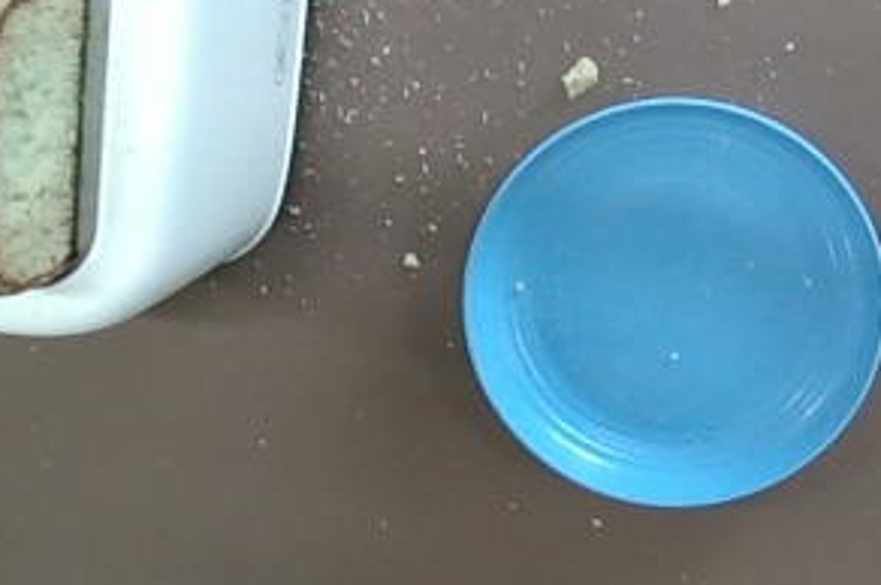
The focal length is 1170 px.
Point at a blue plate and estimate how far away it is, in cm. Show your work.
Pixel: (677, 278)
Edge pixels: (677, 101), (677, 505)
Apparent size = 505 - 101 = 404 px
True size: about 19.6 cm
Depth = focal length * true size / apparent size = 1170 * 19.6 / 404 = 56.8 cm
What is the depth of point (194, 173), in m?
0.438
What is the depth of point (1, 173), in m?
0.350
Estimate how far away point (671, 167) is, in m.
0.548
